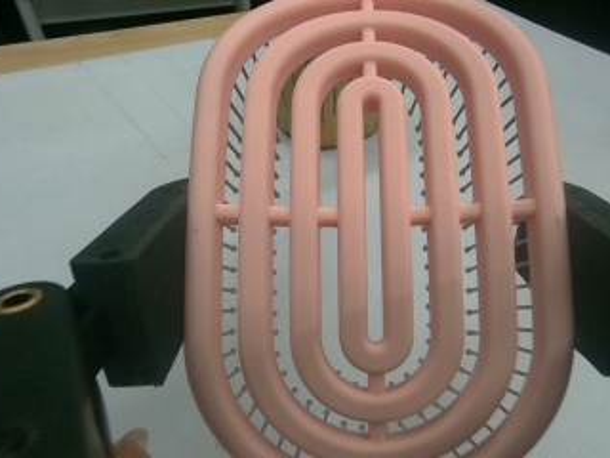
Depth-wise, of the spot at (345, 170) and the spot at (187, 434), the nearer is the spot at (345, 170).
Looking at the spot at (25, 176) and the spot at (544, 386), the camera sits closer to the spot at (544, 386).
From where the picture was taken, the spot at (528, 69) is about 3 in away.
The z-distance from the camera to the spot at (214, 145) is 3 in.
